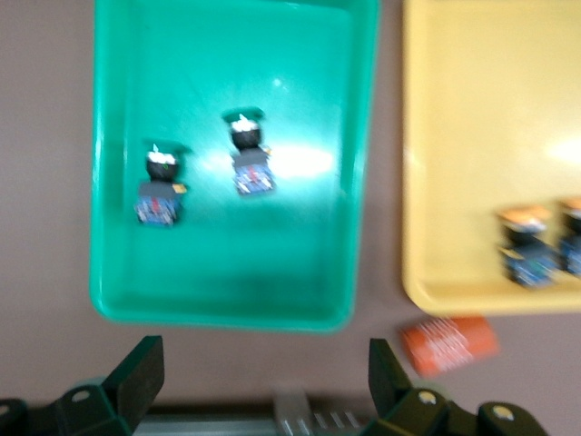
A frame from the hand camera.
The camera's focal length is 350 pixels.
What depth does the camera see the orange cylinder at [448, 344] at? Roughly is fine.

34 centimeters

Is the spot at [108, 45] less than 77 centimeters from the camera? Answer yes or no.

yes

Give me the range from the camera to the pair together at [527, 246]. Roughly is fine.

35 centimeters

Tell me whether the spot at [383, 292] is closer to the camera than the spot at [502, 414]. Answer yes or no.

no

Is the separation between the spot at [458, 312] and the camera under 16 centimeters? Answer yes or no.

no

